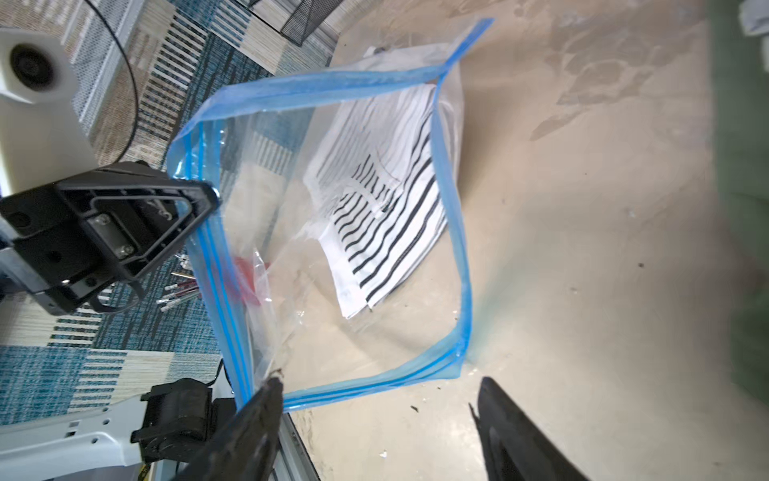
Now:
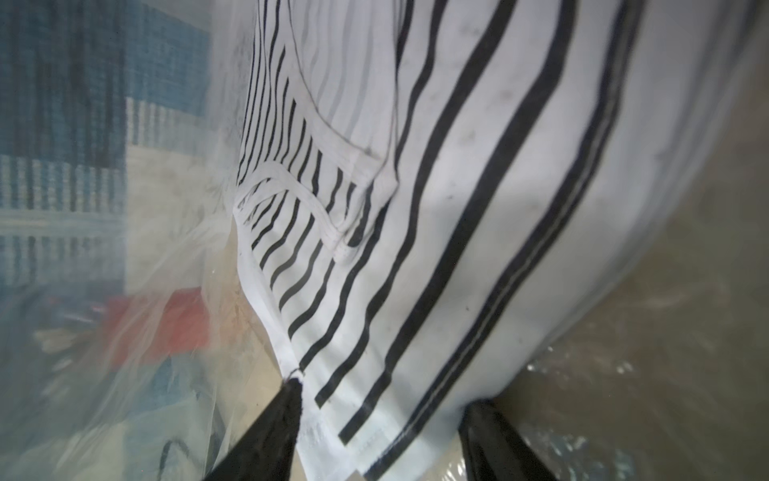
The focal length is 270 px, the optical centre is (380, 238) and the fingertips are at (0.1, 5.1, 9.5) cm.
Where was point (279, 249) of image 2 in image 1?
[345, 217]
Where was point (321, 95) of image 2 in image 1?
[383, 156]
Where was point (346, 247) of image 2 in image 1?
[381, 212]
